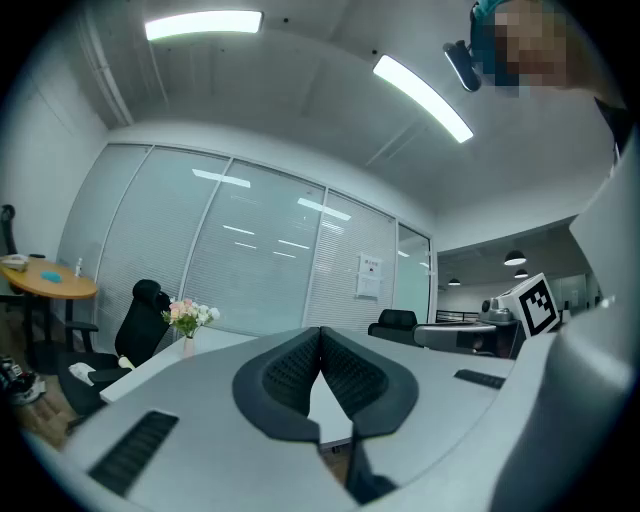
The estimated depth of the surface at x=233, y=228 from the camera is 136.9 centimetres.
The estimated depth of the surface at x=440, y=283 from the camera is 498.6 centimetres.
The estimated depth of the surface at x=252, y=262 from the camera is 138.3 centimetres.
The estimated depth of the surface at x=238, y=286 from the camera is 129.5 centimetres.
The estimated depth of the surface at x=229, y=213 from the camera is 137.7 centimetres.
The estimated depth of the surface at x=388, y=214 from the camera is 218.9 centimetres.
